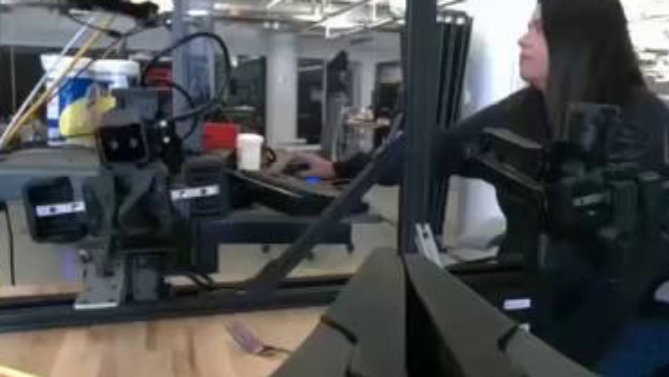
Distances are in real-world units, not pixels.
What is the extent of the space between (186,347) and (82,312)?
11.2 cm

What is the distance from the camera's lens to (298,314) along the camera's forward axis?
1.820 ft

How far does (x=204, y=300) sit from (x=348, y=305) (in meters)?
0.514

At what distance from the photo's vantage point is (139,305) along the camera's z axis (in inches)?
21.70

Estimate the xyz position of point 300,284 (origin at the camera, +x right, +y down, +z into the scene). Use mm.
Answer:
(-35, 100, 620)

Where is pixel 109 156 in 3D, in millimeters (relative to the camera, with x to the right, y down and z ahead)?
(-197, -29, 518)

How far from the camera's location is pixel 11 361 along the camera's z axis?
0.456m

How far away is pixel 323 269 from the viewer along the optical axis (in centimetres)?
65.7

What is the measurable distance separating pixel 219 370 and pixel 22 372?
0.469 ft

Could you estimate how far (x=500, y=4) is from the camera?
349.2cm

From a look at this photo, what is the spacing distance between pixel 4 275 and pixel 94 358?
0.238 m

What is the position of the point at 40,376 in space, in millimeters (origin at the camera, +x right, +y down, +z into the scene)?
(-217, 138, 440)

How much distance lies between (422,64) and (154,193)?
310mm

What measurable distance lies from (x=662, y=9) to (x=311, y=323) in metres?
4.300

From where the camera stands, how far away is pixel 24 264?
670 millimetres

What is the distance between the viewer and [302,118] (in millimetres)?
3836

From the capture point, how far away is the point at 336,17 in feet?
14.013

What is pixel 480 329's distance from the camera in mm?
74
